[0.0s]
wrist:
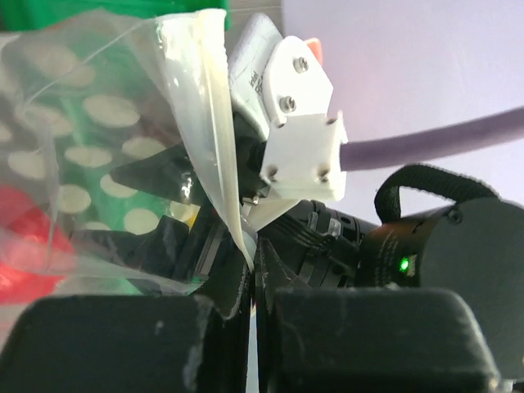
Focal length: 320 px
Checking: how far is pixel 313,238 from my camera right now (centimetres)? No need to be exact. 17 centimetres.
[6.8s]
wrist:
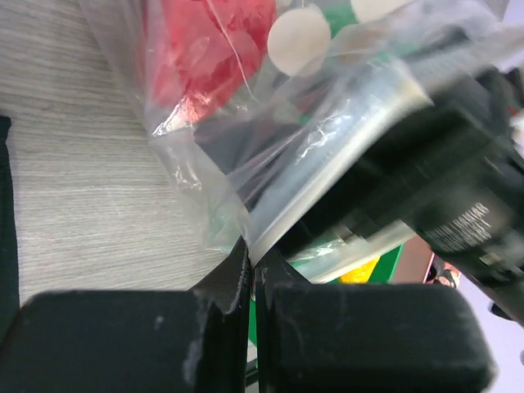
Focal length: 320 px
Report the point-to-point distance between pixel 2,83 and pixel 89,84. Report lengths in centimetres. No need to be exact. 4 centimetres.
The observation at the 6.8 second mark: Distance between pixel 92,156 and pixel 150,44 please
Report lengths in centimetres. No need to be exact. 8 centimetres.
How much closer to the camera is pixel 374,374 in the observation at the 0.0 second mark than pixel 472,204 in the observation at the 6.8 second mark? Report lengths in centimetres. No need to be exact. 10 centimetres.
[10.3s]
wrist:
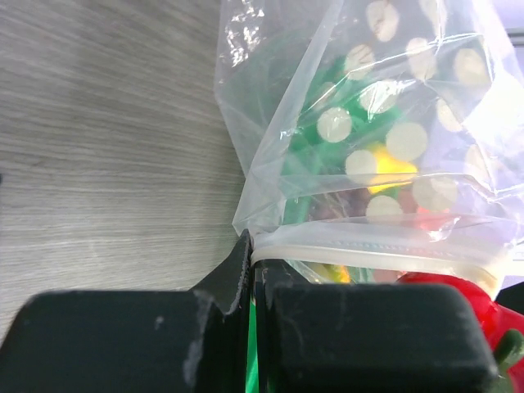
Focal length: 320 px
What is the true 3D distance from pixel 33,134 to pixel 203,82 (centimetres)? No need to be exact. 12 centimetres.
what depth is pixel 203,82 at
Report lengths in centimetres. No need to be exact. 25 centimetres.
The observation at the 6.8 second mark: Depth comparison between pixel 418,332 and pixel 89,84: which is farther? Pixel 89,84.
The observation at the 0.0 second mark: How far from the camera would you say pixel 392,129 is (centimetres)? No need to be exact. 72 centimetres.
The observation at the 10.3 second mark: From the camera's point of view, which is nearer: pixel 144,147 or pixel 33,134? Pixel 33,134.
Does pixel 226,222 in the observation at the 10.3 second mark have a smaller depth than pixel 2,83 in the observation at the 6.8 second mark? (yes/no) No.
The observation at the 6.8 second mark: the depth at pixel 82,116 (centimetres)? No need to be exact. 20 centimetres.
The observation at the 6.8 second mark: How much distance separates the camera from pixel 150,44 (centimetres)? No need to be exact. 21 centimetres.
